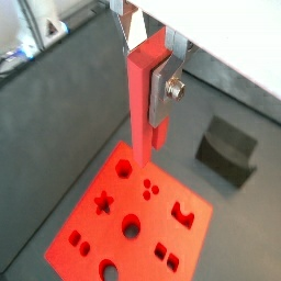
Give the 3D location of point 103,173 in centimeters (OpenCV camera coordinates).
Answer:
(-7.3, 5.1, 37.6)

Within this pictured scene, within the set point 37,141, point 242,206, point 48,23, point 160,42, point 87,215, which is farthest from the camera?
point 48,23

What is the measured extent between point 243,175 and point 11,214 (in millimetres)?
490

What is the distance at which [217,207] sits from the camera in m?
0.392

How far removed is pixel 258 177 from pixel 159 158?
0.248 m

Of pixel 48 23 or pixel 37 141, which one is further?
pixel 48 23

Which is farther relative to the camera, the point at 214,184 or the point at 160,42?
the point at 214,184

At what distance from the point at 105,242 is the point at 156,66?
270 mm

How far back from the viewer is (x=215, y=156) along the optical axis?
404mm

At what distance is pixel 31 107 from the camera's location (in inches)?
14.24

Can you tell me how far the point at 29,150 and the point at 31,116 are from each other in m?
0.054

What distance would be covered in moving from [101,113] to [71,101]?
79 mm

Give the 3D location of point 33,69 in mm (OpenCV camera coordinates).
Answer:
(-223, -117, 367)

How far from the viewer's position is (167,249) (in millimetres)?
307

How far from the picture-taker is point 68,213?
0.385 metres

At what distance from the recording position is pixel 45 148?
377 mm

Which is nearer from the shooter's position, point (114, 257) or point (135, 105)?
point (135, 105)

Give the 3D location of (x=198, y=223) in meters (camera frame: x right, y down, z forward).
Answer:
(0.117, 0.117, 0.327)

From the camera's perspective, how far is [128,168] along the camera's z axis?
15.80 inches

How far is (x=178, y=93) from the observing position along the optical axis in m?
0.111

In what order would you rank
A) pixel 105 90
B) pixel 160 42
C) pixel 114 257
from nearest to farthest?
1. pixel 160 42
2. pixel 114 257
3. pixel 105 90

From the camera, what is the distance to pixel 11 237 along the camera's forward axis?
33.8 centimetres

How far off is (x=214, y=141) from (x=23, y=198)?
469mm
